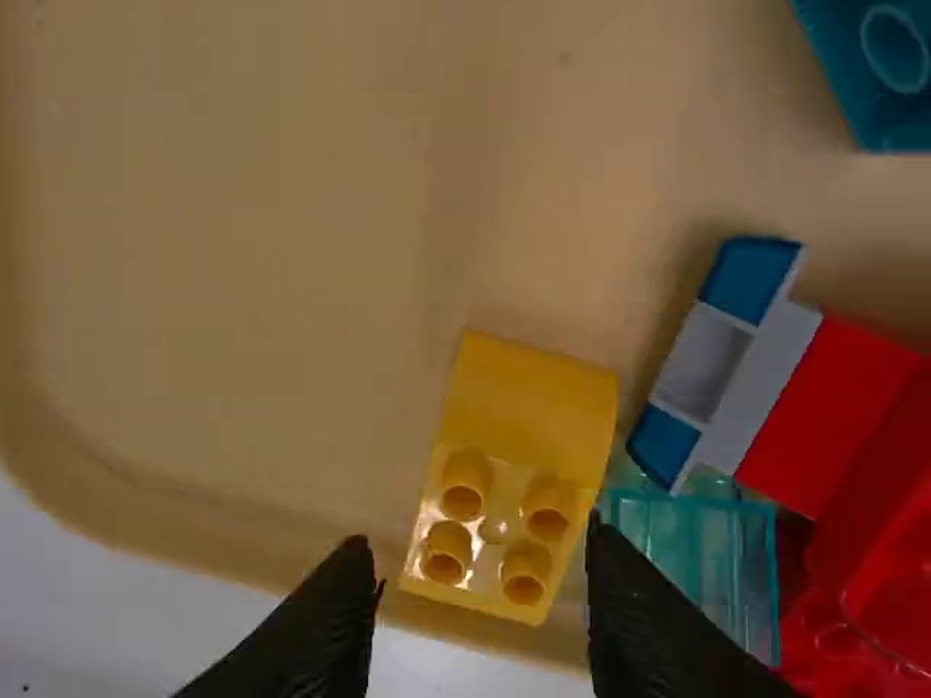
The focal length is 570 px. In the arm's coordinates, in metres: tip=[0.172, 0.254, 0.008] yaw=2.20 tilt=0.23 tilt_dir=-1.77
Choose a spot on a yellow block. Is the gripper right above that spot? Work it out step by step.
Yellow block: at (514, 474)
Spot straight below the gripper: (493, 510)
Gap right in the image ≈ 0.004 m
Gap up in the image ≈ 0.008 m
Image right, in the arm's axes = (cos(yaw), sin(yaw)) = (cos(2.20), sin(2.20)) = (-0.589, 0.808)
Image up, in the arm's axes = (-sin(yaw), cos(yaw)) = (-0.808, -0.589)
Move = gap right * image right + gap up * image up = 0.004 * (-0.589, 0.808) + 0.008 * (-0.808, -0.589) = (-0.009, -0.001) m
Goal = tip + move = (0.172, 0.254) + (-0.009, -0.001) = (0.163, 0.253) m
Distance to move = sqrt((-0.009)^2 + (-0.001)^2) = 0.009 m
Lined up (within 0.02 m)? 0.009 < 0.02, so yes
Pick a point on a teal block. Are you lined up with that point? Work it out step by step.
Teal block: at (698, 560)
Spot straight below the gripper: (493, 510)
Gap right in the image ≈ 0.041 m
Gap up in the image ≈ -0.014 m
Image right, in the arm's axes = (cos(yaw), sin(yaw)) = (cos(2.20), sin(2.20)) = (-0.589, 0.808)
Image up, in the arm's axes = (-sin(yaw), cos(yaw)) = (-0.808, -0.589)
Move = gap right * image right + gap up * image up = 0.041 * (-0.589, 0.808) + (-0.014) * (-0.808, -0.589) = (-0.013, 0.041) m
Goal = tip + move = (0.172, 0.254) + (-0.013, 0.041) = (0.159, 0.295) m
Distance to move = sqrt((-0.013)^2 + 0.041^2) = 0.043 m
Lined up (within 0.02 m)? 0.043 >= 0.02, so no
